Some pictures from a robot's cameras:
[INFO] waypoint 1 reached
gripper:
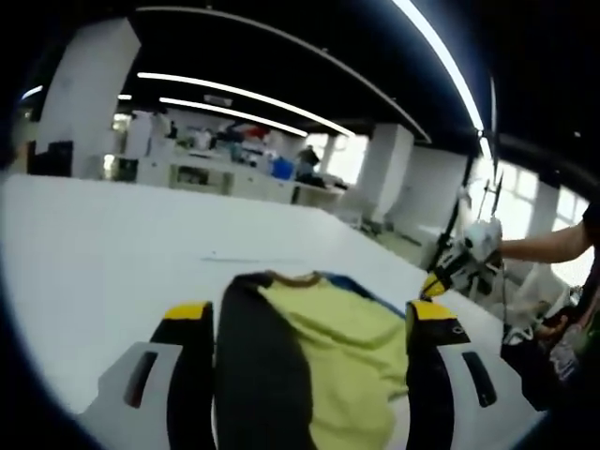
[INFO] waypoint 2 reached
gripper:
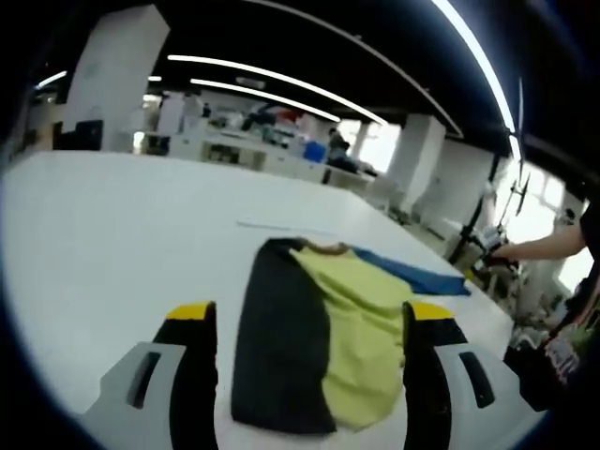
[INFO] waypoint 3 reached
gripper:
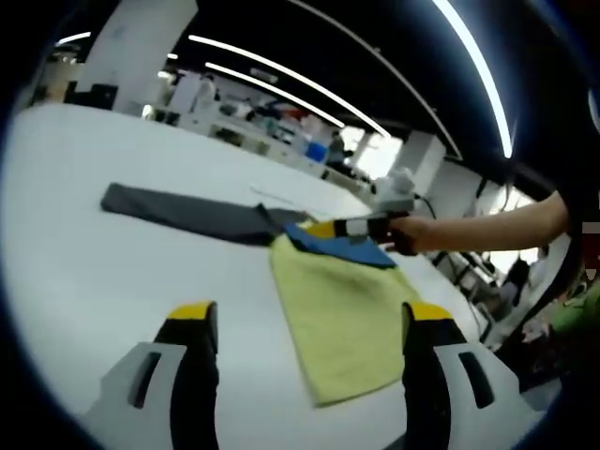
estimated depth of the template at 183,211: 27.3 centimetres
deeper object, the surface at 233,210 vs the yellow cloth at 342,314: The surface at 233,210
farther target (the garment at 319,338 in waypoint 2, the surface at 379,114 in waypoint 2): The surface at 379,114 in waypoint 2
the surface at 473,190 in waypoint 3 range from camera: 343.9 centimetres
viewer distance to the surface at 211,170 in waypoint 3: 50.2 centimetres
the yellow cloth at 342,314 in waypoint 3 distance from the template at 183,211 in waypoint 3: 28.4 centimetres
